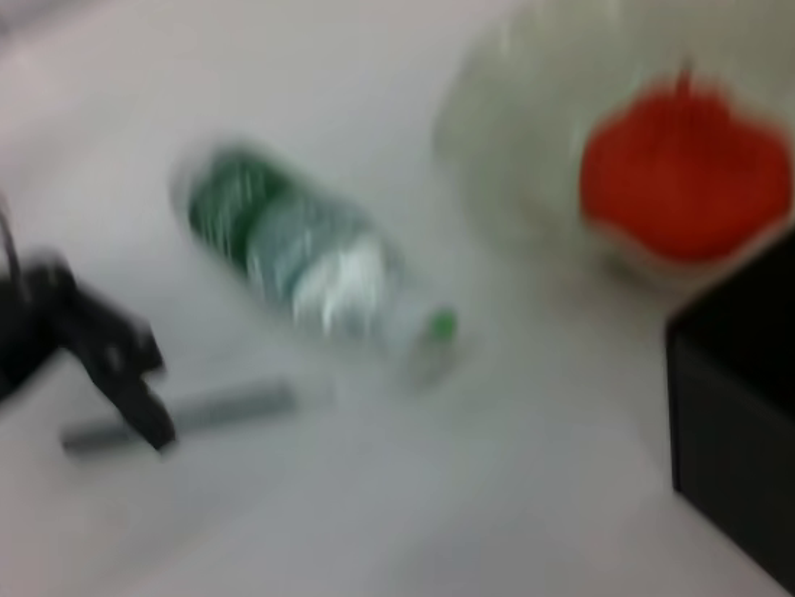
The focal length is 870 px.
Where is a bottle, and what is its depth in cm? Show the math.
Location: (309, 251)
Edges: (281, 306), (350, 206)
Apparent size = sqrt((350 - 281)^2 + (306 - 206)^2) = 121 px
Real size ≈ 5.5 cm
Distance from the camera = focal length * real size / apparent size = 870 * 5.5 / 121 = 39.5 cm
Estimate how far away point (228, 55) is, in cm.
61.0
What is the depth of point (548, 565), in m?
0.322
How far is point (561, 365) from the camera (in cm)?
37.3
